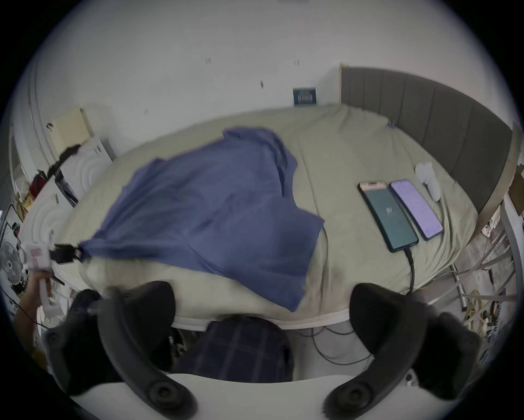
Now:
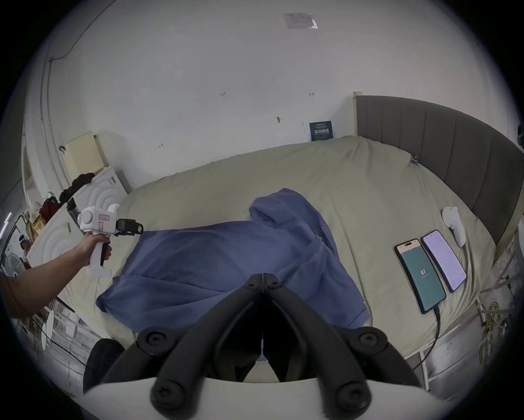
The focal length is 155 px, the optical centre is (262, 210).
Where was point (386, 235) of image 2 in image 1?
[349, 176]
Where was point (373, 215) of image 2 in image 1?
[337, 158]
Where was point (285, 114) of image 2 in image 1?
[269, 79]
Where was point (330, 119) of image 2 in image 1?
[314, 86]
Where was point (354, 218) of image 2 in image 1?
[317, 159]
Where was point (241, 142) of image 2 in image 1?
[224, 105]
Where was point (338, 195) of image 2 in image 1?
[305, 142]
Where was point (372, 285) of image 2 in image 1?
[329, 212]
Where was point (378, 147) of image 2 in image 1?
[357, 112]
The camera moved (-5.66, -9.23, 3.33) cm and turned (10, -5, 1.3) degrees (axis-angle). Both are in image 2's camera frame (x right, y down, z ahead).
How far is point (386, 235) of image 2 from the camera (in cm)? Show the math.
In image 1: (349, 176)
Lens distortion: too large to triangulate
Estimated depth: about 28.1 cm
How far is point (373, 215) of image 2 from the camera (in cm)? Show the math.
In image 1: (337, 158)
Lens distortion: too large to triangulate
Estimated depth: about 33.4 cm
